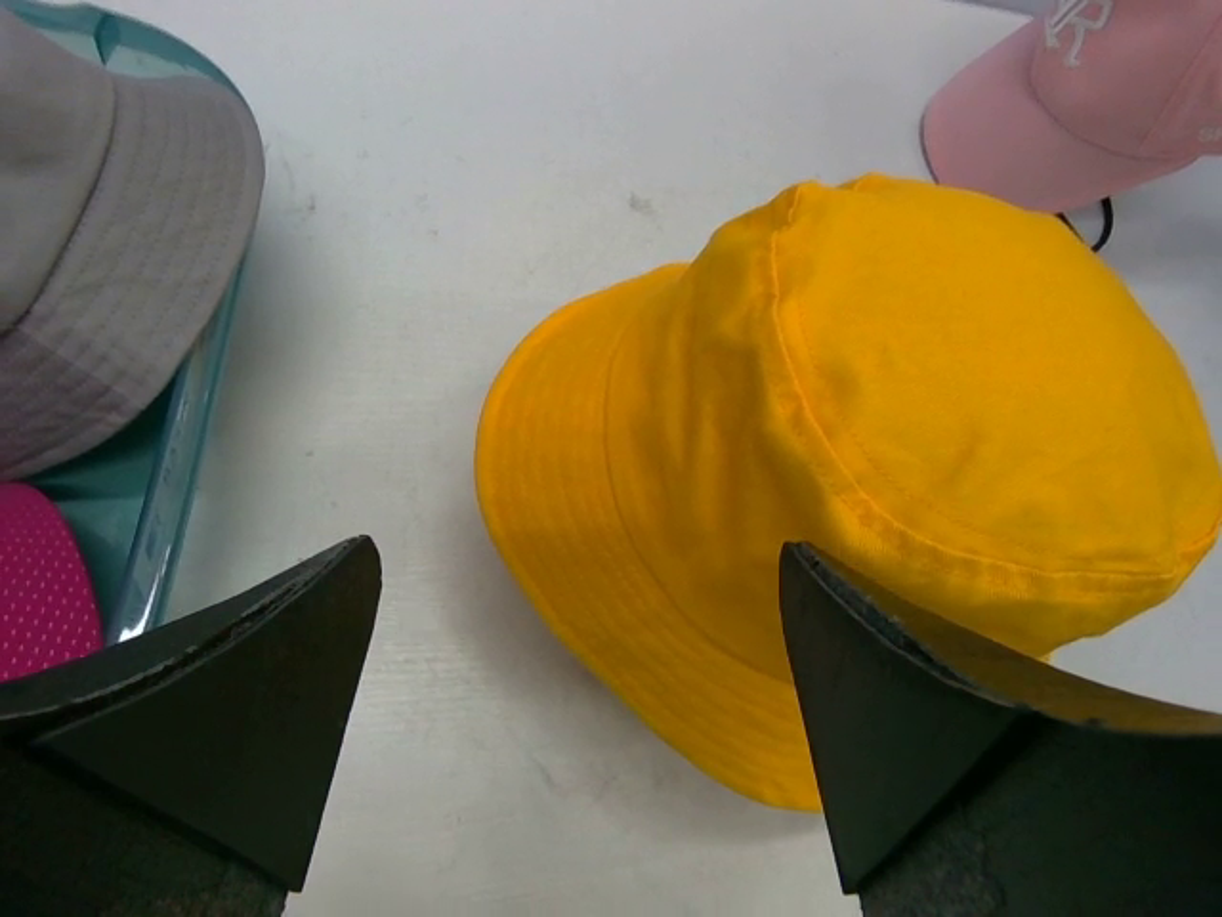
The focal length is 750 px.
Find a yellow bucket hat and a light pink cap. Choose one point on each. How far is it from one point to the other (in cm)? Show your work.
Yellow bucket hat: at (892, 373), depth ~ 17.6 cm
Light pink cap: at (1096, 100), depth ~ 46.0 cm
Offset across the image ~ 31.3 cm
Depth offset = 46.0 - 17.6 = 28.4 cm
Distance = sqrt(offset across the image**2 + depth offset**2) = sqrt(31.3**2 + 28.4**2) = 42.3 cm
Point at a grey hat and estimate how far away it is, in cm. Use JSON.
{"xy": [128, 176], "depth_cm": 25.6}
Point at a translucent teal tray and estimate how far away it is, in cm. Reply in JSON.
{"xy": [125, 495], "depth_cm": 32.5}
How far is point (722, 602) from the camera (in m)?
0.218
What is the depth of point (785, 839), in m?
0.351
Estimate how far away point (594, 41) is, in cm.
51.1
